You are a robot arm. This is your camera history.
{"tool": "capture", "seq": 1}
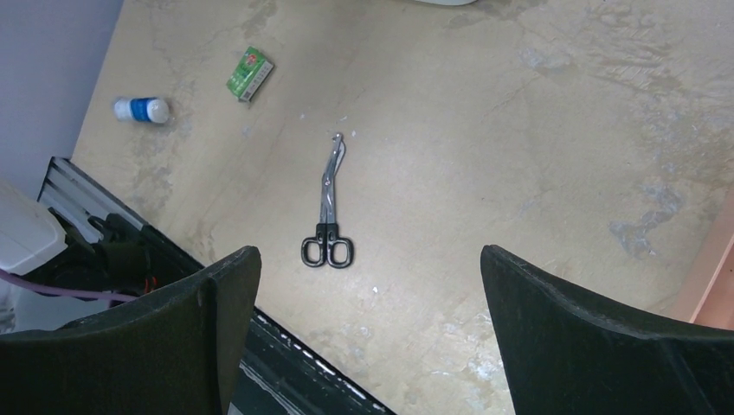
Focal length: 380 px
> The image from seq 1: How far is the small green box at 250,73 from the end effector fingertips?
roughly 0.370 m
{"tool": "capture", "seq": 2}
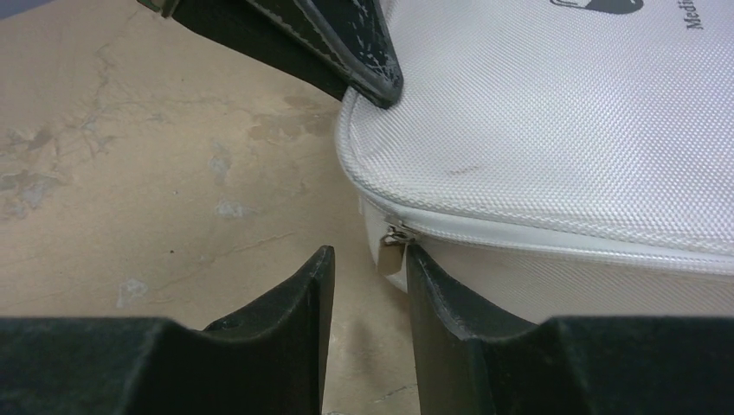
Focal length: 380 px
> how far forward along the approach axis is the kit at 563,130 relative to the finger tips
roughly 0.021 m
